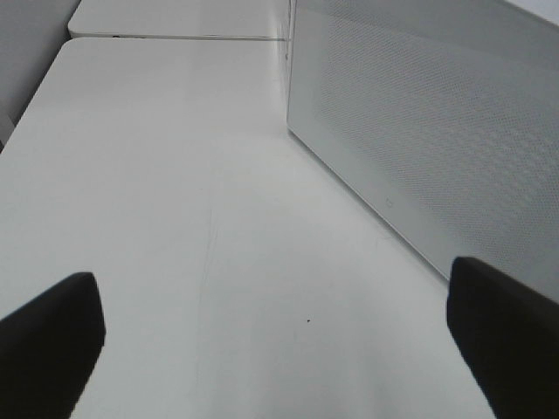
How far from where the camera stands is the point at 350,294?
15.39 inches

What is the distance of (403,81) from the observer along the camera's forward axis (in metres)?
0.335

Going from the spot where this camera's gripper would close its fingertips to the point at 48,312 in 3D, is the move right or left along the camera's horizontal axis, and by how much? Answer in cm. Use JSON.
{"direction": "left", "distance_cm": 5.0}

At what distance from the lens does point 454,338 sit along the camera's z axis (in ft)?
0.394

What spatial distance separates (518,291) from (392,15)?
0.268 meters

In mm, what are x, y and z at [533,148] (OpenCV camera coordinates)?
(156, -25, 266)

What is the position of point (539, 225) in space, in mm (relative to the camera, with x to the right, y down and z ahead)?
(171, 23, 285)

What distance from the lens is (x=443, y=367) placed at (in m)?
0.348

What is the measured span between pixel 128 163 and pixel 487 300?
466mm

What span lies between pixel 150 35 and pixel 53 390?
27.27 inches

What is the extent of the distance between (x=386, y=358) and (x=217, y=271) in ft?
0.549

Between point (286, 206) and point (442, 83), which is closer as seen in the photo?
point (442, 83)

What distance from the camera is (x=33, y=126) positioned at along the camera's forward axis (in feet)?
1.820

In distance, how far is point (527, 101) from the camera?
0.842 ft

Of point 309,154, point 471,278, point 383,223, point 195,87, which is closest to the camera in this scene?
point 471,278

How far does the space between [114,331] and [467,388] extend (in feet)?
0.949

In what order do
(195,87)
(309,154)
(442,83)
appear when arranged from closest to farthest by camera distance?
(442,83), (309,154), (195,87)

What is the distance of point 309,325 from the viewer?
372mm

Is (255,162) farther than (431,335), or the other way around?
(255,162)

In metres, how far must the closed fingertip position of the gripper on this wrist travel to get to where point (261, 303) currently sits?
0.275

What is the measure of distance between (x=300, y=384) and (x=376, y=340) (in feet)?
0.239

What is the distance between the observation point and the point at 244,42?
68.5 cm

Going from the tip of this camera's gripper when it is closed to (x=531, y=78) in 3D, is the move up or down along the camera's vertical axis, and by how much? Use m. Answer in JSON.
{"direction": "up", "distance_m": 0.096}

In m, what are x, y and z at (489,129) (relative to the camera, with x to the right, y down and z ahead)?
(0.140, -0.040, 0.287)

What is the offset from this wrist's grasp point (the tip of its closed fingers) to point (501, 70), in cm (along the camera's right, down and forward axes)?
(13.5, -10.4, 14.2)

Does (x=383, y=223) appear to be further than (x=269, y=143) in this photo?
No

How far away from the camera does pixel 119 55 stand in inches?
26.22
